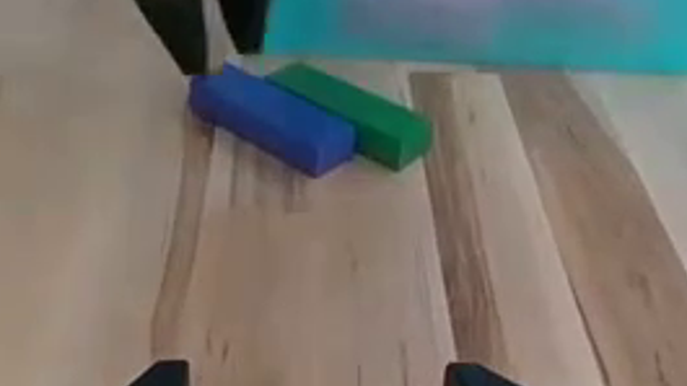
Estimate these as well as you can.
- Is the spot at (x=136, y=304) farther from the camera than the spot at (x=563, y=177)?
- No
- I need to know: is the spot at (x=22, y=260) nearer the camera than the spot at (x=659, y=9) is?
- Yes
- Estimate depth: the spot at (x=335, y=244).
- It's about 0.310 m away.
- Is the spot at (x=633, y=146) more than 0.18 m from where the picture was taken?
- Yes
